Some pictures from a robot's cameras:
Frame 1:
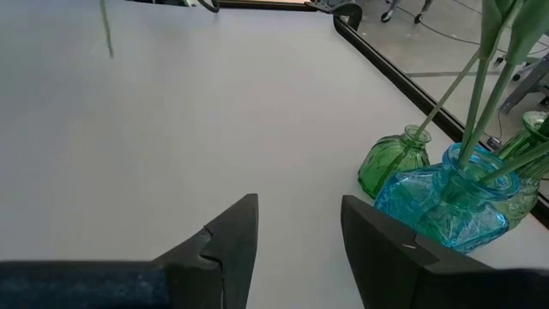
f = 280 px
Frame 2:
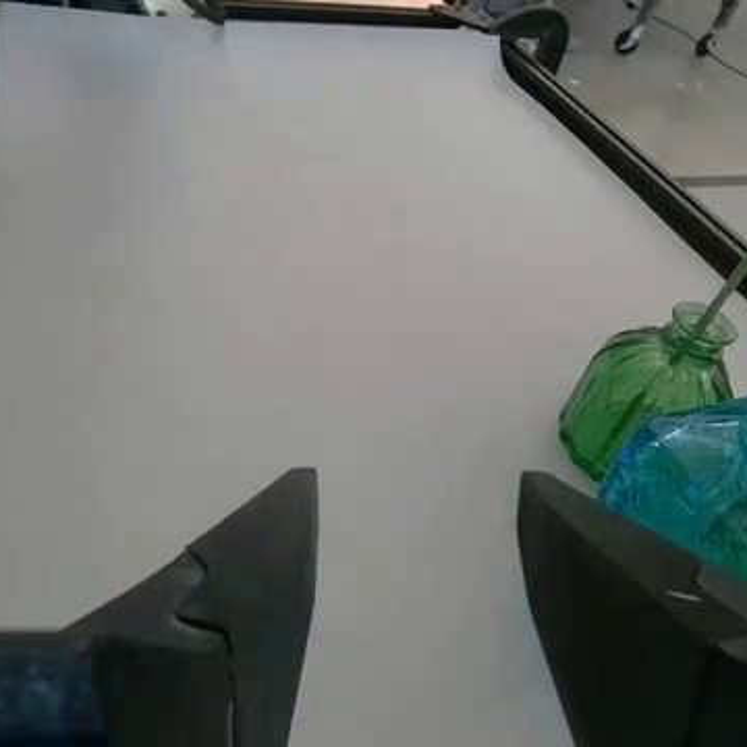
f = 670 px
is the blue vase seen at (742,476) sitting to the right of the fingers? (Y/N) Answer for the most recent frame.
Y

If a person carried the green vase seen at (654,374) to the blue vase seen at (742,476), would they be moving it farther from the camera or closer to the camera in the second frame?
closer

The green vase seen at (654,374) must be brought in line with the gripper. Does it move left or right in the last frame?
left

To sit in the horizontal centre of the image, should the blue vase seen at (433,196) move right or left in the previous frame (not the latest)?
left

